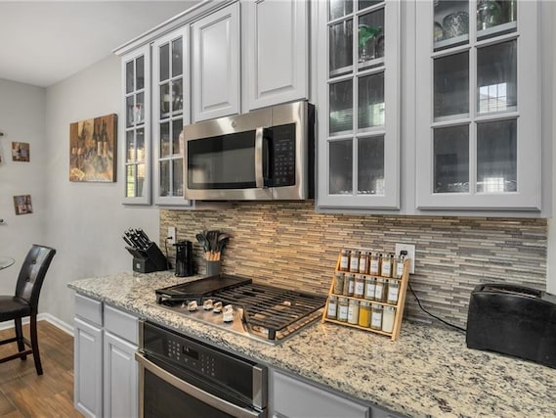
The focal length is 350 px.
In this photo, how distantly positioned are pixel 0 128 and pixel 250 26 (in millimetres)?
3488

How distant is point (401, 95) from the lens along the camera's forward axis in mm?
1239

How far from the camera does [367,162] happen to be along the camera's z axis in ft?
4.41

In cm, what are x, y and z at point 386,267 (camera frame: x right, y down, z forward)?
(43, 23, 141)

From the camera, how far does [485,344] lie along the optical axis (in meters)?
1.20

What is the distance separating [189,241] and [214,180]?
30.2 inches

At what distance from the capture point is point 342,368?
3.58ft

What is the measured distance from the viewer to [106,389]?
6.29 ft

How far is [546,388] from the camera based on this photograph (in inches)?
39.0

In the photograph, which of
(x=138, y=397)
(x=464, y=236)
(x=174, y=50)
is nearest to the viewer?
(x=464, y=236)

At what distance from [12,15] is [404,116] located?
2826mm

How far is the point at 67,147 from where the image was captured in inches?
145

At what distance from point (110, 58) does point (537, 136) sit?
333 centimetres

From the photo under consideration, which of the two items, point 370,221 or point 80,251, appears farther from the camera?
point 80,251

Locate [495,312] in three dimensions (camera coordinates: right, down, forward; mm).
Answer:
(713, 339, 1164)

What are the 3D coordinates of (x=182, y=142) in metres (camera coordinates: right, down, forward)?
(-0.56, -0.39, 1.99)

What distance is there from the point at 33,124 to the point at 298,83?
3.82 m

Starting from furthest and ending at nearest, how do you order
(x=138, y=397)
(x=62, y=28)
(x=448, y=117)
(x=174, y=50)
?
(x=62, y=28) → (x=174, y=50) → (x=138, y=397) → (x=448, y=117)

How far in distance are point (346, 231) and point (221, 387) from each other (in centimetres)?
87

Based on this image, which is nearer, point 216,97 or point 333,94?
point 333,94

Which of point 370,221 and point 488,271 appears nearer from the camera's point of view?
point 488,271

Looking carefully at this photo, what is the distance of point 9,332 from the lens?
3657 millimetres

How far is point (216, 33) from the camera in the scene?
1802mm
